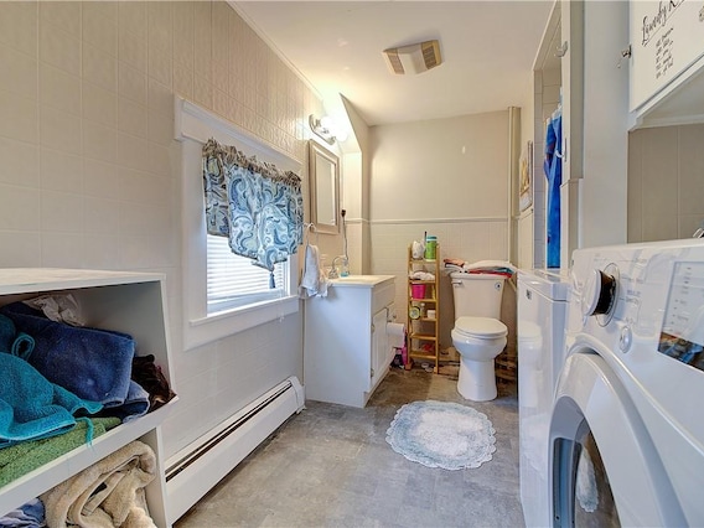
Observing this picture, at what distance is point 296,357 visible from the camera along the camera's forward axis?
2.34 metres

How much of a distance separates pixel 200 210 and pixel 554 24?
2.12 m

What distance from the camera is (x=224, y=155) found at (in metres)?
1.56

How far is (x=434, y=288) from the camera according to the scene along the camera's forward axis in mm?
3052

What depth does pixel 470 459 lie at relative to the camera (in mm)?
1713

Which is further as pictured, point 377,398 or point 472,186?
point 472,186

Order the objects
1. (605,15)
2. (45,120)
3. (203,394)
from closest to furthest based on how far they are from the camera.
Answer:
(45,120), (605,15), (203,394)

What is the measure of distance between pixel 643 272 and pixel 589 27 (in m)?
1.20

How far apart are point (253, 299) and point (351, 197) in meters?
1.69

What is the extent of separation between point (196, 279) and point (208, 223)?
0.85 ft

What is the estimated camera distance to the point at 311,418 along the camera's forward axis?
211 cm

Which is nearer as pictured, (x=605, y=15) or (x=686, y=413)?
(x=686, y=413)

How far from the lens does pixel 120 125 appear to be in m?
1.12

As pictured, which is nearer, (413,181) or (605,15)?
(605,15)

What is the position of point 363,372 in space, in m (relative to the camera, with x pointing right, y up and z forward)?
(0.07, -0.74, 2.26)

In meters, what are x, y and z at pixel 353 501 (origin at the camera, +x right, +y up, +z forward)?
(0.00, -1.01, 1.41)

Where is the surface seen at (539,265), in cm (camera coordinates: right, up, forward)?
(126, -1, 229)

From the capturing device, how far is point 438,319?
301 cm

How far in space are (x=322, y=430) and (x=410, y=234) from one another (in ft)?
6.77

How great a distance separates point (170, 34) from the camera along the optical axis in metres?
1.32

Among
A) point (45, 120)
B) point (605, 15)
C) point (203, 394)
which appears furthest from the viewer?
point (203, 394)

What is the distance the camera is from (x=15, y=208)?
84cm

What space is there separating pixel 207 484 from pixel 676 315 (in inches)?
65.9
